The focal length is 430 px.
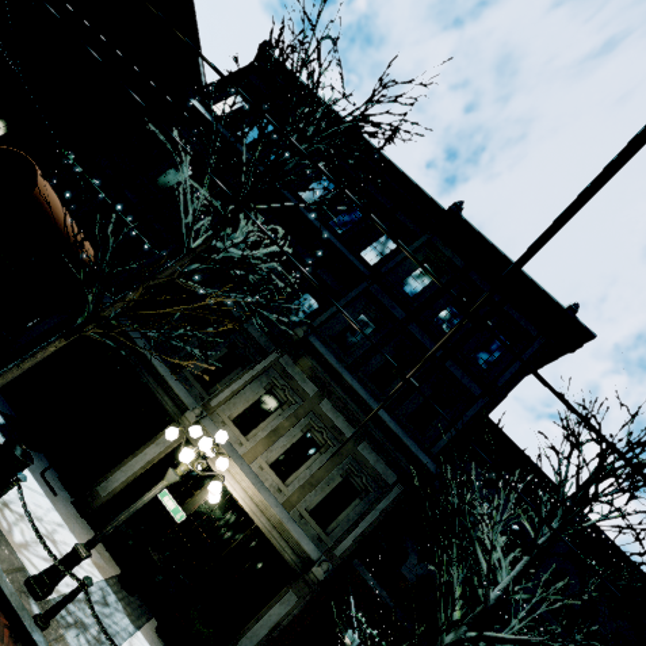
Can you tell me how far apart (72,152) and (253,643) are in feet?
52.0

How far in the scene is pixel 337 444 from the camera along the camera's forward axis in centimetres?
1191

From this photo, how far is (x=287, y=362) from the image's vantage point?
12.6 meters

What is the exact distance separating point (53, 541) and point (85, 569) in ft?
3.03

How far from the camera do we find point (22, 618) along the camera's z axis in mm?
5940

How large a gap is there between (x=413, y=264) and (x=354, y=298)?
2.59m

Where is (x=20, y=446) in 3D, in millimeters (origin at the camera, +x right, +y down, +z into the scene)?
(-5325, 2188, 7663)

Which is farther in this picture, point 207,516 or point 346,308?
point 346,308

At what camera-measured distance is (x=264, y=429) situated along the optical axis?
1187 centimetres

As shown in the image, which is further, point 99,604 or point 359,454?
point 359,454

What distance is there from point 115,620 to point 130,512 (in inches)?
111

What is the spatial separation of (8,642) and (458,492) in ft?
34.0

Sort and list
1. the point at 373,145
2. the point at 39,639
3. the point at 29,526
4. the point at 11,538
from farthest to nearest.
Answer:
the point at 373,145, the point at 29,526, the point at 11,538, the point at 39,639

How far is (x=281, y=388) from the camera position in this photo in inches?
484

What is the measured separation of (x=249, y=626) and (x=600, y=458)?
840 centimetres

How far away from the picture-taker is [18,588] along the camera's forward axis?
636 centimetres

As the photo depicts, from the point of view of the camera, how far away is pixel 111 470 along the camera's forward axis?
10.9 metres

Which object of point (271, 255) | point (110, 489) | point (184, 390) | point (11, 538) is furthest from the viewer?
point (271, 255)

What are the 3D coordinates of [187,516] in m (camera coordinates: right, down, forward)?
(-3.40, 4.89, 10.77)

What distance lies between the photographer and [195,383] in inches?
489

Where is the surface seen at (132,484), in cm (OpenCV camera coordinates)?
(-485, 412, 1095)

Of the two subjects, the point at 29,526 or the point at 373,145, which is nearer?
the point at 29,526

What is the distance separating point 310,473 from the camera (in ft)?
37.8
